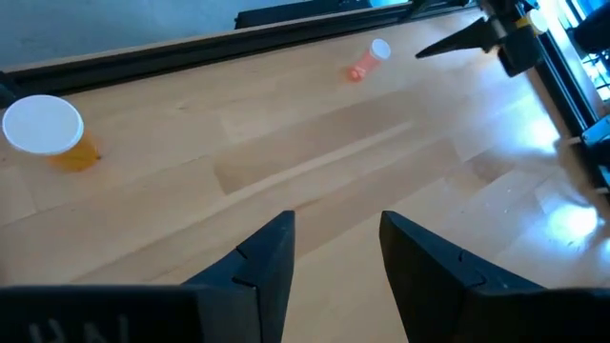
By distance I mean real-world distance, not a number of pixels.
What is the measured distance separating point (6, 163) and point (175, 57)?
18.6 centimetres

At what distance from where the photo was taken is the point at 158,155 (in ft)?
1.059

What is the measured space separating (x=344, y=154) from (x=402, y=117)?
0.387 ft

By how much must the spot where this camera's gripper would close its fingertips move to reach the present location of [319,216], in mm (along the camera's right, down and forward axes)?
(5, 32, 272)

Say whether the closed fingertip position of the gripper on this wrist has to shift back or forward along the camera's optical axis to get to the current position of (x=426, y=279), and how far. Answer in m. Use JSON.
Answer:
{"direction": "back", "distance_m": 0.039}

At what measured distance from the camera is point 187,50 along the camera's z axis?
0.352 m

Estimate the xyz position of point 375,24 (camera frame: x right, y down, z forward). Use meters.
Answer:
(0.107, -0.240, 0.488)

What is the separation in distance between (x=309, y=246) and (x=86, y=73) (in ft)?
0.969

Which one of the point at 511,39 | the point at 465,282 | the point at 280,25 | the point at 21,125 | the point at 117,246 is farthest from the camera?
the point at 280,25

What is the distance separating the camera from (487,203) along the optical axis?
18.65 inches

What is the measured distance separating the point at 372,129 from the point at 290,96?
0.127m

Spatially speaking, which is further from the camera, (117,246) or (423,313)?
(117,246)

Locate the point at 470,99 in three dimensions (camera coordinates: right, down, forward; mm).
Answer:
(284, -133, 536)

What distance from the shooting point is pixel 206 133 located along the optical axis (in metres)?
0.354

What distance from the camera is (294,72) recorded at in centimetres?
43.3

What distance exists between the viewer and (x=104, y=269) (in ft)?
0.889

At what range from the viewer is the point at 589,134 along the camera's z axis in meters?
0.584

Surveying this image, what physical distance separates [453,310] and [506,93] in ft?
2.185

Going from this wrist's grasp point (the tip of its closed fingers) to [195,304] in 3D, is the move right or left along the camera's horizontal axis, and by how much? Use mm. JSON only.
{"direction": "left", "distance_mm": 23}

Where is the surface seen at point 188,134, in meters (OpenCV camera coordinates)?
(-0.133, -0.045, 0.344)

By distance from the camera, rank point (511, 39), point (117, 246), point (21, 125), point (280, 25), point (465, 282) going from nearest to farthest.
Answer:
point (465, 282), point (21, 125), point (117, 246), point (511, 39), point (280, 25)

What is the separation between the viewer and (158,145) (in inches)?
12.85

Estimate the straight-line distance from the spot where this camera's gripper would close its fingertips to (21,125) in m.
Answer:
0.241

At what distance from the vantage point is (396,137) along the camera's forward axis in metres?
0.455

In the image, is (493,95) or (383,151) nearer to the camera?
(383,151)

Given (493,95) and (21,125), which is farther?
(493,95)

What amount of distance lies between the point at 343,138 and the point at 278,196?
0.132 meters
